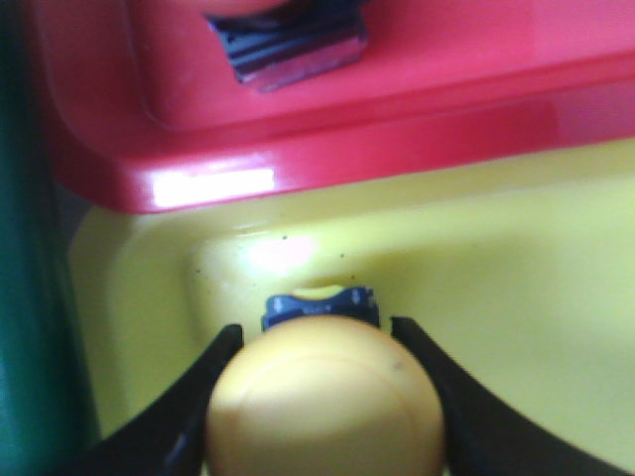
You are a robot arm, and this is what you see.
* **the spot at pixel (370, 141) depth:** 0.124 m
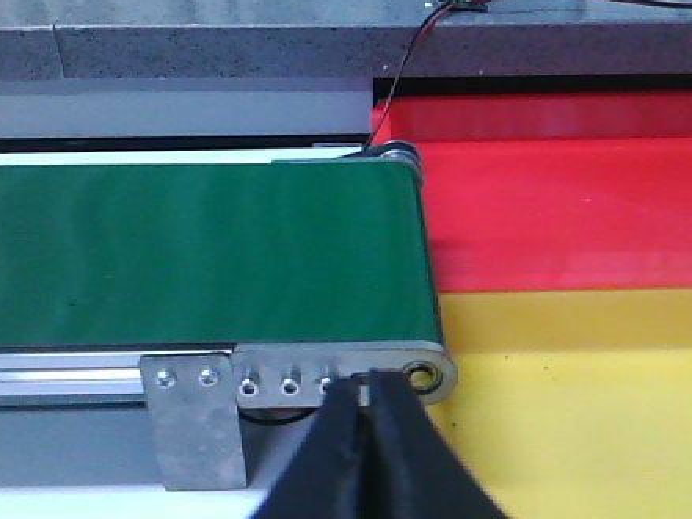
* **the spot at pixel (284, 115) depth:** 0.589 m
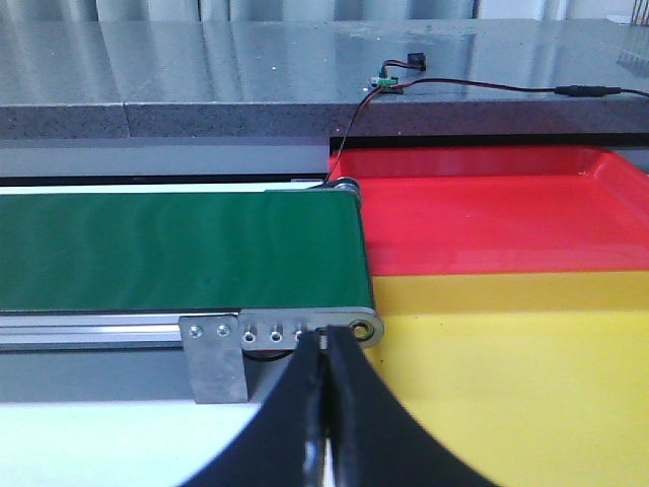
* **the spot at pixel (287, 165) depth:** 0.597 m
